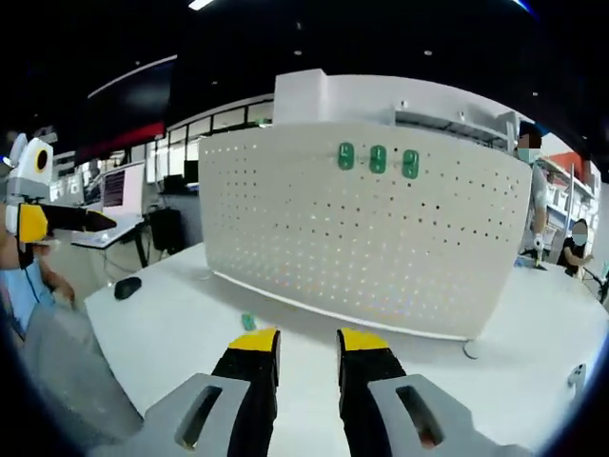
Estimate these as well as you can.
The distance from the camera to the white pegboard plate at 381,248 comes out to 325 millimeters.
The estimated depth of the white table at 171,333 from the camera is 293 millimeters.
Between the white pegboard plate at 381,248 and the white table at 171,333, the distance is 425 millimeters.
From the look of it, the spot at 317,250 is 374 millimeters from the camera.
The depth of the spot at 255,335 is 95 millimeters.
